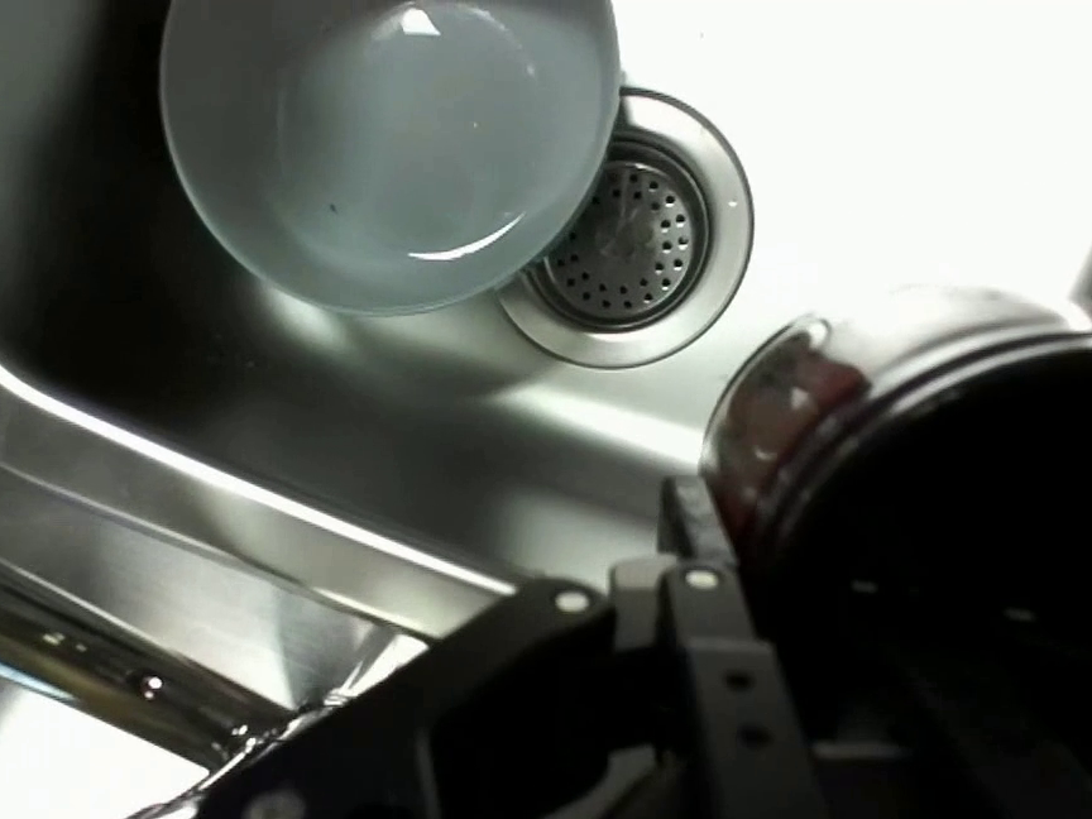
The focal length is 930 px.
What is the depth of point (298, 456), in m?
0.399
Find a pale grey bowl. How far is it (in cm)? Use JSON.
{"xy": [386, 128], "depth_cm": 41.2}
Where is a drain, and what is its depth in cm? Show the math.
Pixel: (616, 276)
Edge pixels: (585, 324), (683, 166)
Apparent size = sqrt((683 - 585)^2 + (324 - 166)^2) = 186 px
Physical size ≈ 7.8 cm
Depth = focal length * physical size / apparent size = 930 * 7.8 / 186 = 39.0 cm
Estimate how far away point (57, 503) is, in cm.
30.2
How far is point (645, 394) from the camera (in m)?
0.403
